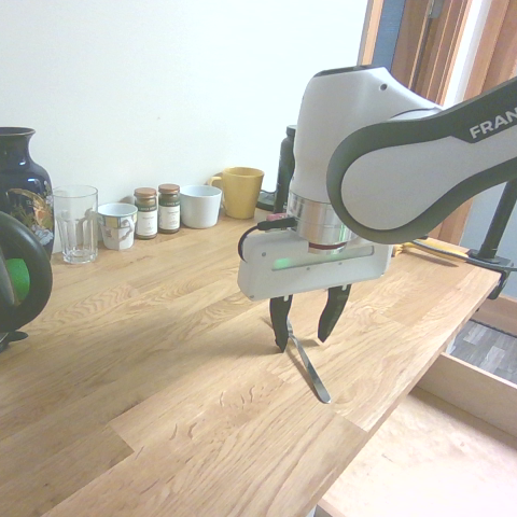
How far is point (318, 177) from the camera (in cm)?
44.0
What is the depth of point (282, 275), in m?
0.50
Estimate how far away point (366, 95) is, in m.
0.40
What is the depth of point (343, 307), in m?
0.56
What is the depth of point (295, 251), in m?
0.49
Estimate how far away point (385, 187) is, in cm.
31.5
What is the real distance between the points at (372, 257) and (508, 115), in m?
0.27
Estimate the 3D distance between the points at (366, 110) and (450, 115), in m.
0.12
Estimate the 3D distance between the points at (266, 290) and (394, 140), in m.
0.24
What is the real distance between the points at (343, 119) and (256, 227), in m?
0.14
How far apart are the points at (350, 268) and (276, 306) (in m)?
0.10
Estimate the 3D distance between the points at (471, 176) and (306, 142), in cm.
17.4
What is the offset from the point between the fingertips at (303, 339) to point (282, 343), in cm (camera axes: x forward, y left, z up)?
-2.5, 3.3, 0.0
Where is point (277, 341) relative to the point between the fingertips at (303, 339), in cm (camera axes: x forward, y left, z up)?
-1.5, 3.9, 0.0
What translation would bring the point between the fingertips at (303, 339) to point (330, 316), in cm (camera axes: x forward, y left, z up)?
-1.4, -3.4, 3.5
